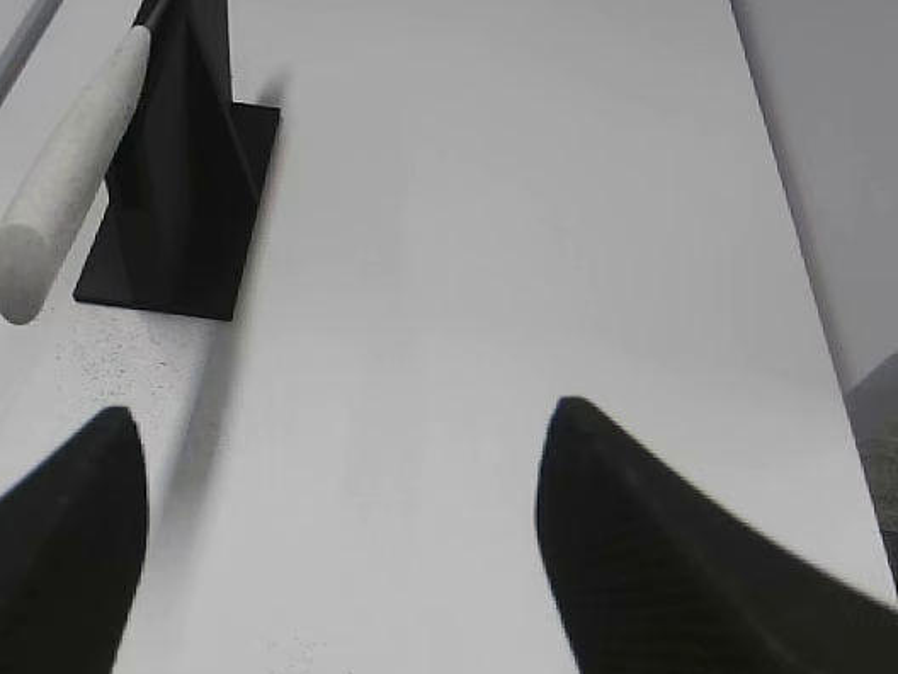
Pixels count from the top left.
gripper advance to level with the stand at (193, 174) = 30.2 centimetres
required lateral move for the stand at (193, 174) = left
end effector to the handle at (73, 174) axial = 15.8 centimetres
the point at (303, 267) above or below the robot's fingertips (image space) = above
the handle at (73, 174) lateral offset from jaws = left by 8.4 centimetres
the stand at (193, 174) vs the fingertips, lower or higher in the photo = higher
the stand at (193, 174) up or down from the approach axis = down
